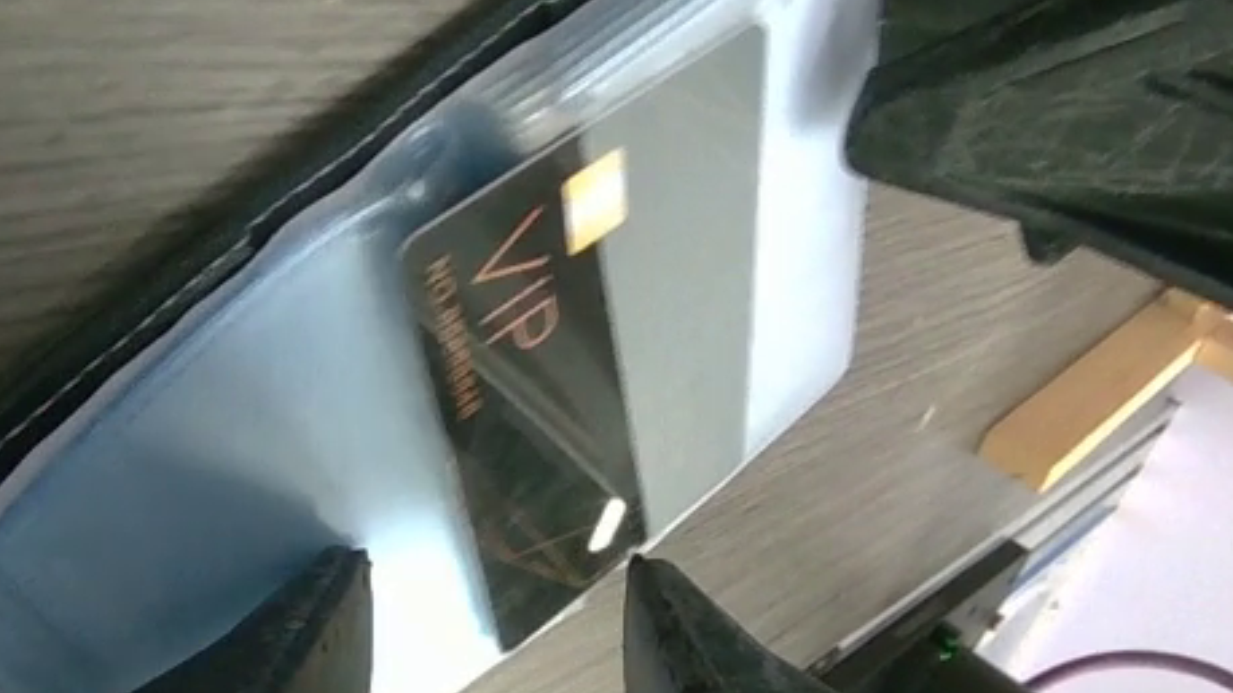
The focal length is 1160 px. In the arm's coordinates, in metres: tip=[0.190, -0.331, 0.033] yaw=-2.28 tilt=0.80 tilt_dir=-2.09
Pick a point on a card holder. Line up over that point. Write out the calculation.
Card holder: pixel (229, 431)
Spot straight below the gripper: (451, 546)
Offset right in the image ≈ -0.025 m
Offset up in the image ≈ 0.032 m
Image right, in the arm's axes = (cos(yaw), sin(yaw)) = (cos(-2.28), sin(-2.28)) = (-0.651, -0.759)
Image up, in the arm's axes = (-sin(yaw), cos(yaw)) = (0.759, -0.651)
Move = offset right * image right + offset up * image up = -0.025 * (-0.651, -0.759) + 0.032 * (0.759, -0.651) = (0.041, -0.002) m
New position = tip + move = (0.190, -0.331) + (0.041, -0.002) = (0.231, -0.333) m
Distance to move = sqrt(0.041^2 + (-0.002)^2) = 0.041 m
Lined up before moving (within 0.02 m)? 0.041 >= 0.02, so no
